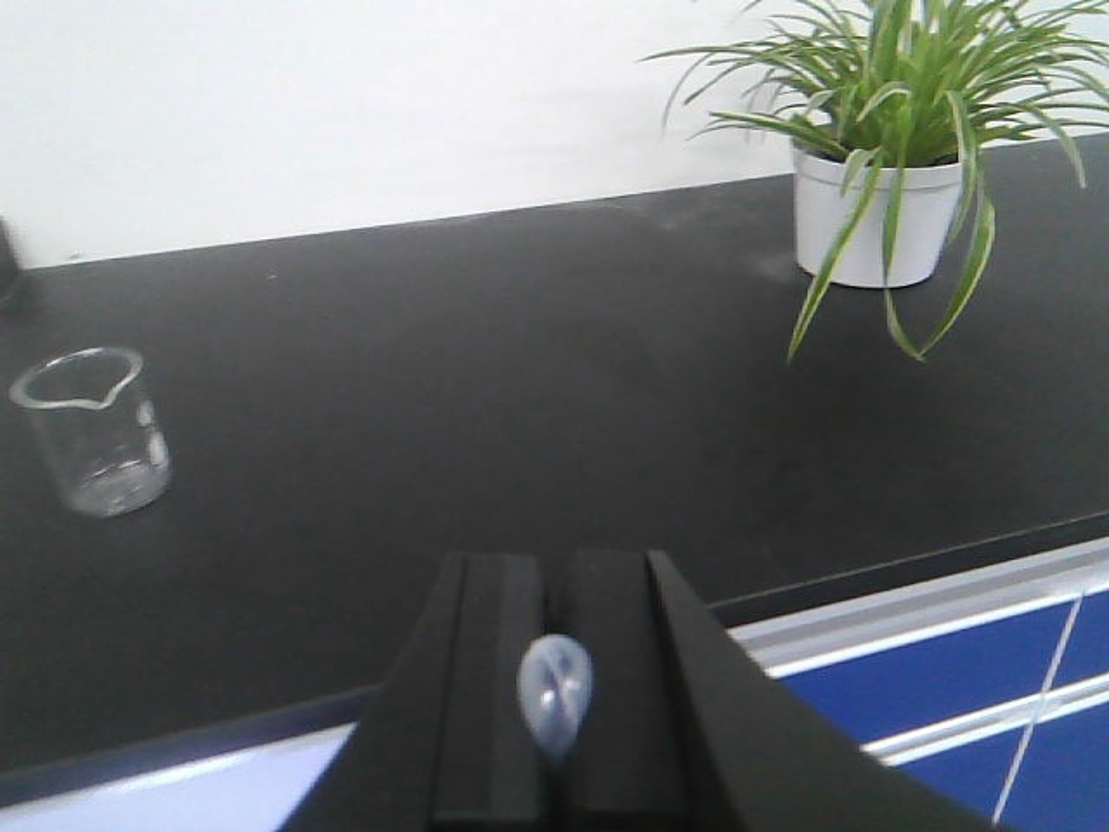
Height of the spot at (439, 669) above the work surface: 11 inches.
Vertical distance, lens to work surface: 14 inches.
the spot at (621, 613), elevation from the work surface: 11 inches.
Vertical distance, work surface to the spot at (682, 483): 0 inches.
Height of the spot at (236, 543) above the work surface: 0 inches.
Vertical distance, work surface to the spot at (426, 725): 11 inches.
